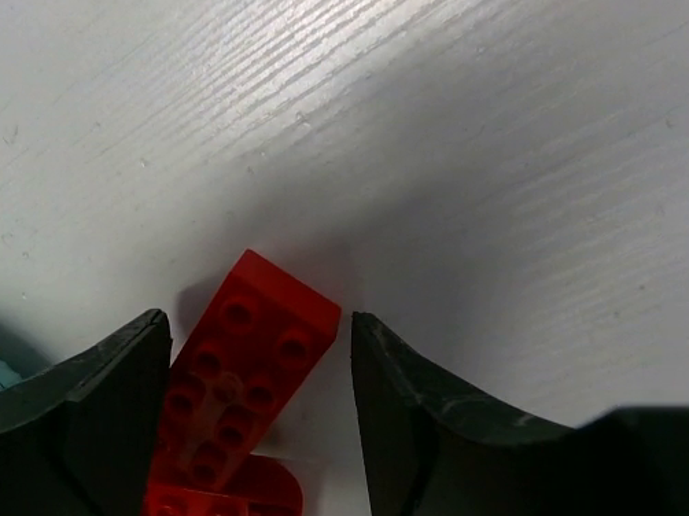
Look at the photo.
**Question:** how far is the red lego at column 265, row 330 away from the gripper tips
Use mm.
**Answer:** 16 millimeters

